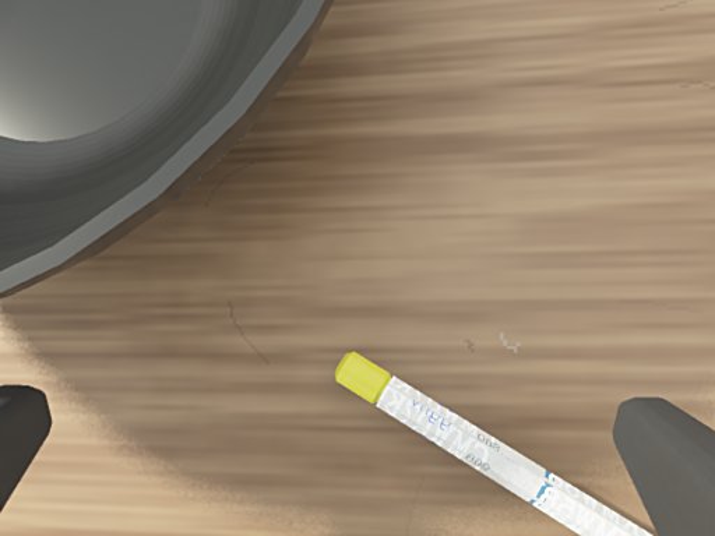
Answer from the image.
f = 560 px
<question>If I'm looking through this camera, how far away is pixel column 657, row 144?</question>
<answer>5.1 inches.</answer>
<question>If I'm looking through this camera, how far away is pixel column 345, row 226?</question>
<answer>5.3 inches.</answer>
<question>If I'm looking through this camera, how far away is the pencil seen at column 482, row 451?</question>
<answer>4.5 inches.</answer>
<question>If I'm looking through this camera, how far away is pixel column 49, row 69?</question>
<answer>5.9 inches.</answer>
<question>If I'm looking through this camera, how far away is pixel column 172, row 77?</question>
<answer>5.7 inches.</answer>
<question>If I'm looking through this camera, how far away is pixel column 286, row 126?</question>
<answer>5.6 inches.</answer>
